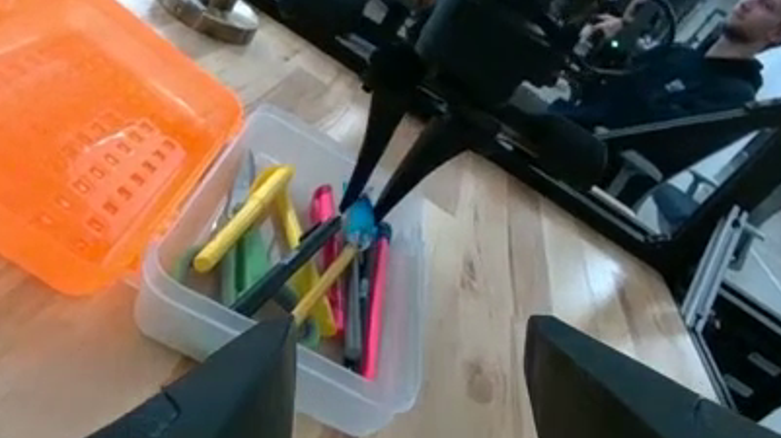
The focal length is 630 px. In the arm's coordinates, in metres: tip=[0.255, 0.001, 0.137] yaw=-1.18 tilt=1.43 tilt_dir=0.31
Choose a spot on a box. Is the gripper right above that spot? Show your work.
Box: pixel (187, 322)
Where the gripper would land: below the picture
Gap right in the picture ≈ -0.029 m
Gap up in the picture ≈ 0.119 m
Picture right, in the arm's axes = (cos(yaw), sin(yaw)) = (cos(-1.18), sin(-1.18)) = (0.381, -0.925)
Picture up, in the arm's axes = (-sin(yaw), cos(yaw)) = (0.925, 0.381)
Move = gap right × picture right + gap up × picture up = -0.029 × (0.381, -0.925) + 0.119 × (0.925, 0.381) = (0.099, 0.072) m
Target = tip + move = (0.255, 0.001) + (0.099, 0.072) = (0.354, 0.073) m
Length of the move = √(0.099² + 0.072²) = 0.122 m
Lined up (within 0.02 m)? 0.122 ≥ 0.02, so no
